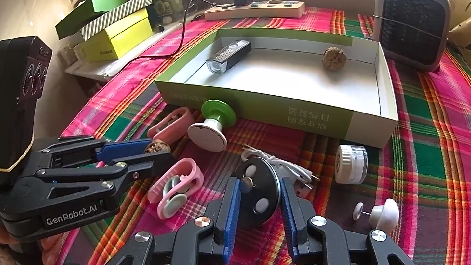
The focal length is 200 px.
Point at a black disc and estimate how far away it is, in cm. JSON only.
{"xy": [263, 197], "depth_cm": 11.1}
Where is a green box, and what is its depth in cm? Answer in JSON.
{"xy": [281, 84], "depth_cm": 21.7}
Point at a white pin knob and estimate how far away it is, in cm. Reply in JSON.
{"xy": [384, 218], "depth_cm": 9.2}
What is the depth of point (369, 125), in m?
0.13
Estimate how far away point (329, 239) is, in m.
0.07
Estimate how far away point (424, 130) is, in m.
0.15
